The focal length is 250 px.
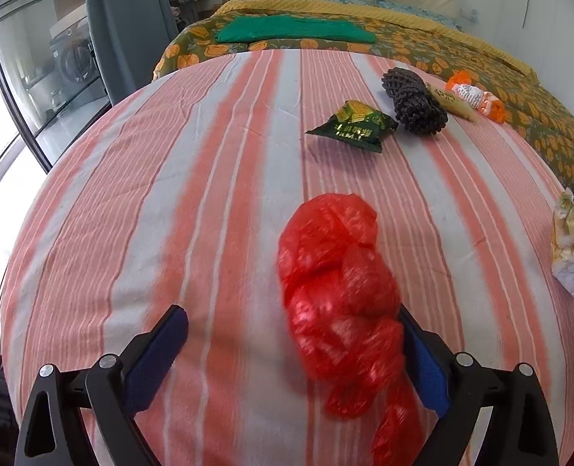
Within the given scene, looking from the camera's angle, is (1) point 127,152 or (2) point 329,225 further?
(1) point 127,152

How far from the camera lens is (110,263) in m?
0.128

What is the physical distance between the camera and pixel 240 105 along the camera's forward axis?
22.9 centimetres

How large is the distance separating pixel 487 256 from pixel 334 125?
14.8 centimetres

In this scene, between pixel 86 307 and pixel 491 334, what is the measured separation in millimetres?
237

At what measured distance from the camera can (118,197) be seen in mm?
160

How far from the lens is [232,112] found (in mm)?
220

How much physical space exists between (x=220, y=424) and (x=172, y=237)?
0.104 m

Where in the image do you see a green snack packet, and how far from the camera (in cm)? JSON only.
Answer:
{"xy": [354, 127], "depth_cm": 17.9}

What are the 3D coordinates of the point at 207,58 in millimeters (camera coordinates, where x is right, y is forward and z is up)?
(-149, 375, 330)

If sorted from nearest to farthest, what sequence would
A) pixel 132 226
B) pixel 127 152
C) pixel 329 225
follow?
1. pixel 329 225
2. pixel 132 226
3. pixel 127 152

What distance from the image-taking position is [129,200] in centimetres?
15.7

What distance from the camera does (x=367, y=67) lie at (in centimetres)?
31.6

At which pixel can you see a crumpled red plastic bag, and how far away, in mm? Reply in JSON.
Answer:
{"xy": [337, 294], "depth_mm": 82}

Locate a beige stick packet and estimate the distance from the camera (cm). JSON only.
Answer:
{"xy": [453, 103], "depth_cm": 23.6}

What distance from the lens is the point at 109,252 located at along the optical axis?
13.3cm

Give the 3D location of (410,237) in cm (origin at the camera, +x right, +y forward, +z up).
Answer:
(7.3, 13.8, -0.2)

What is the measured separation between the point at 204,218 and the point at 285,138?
0.309 ft

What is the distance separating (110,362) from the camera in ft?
0.199

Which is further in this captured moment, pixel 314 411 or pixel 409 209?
pixel 409 209

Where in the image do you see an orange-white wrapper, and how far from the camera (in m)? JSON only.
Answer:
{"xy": [476, 97], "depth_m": 0.252}

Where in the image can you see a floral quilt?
(535, 129)

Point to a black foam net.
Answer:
(414, 101)
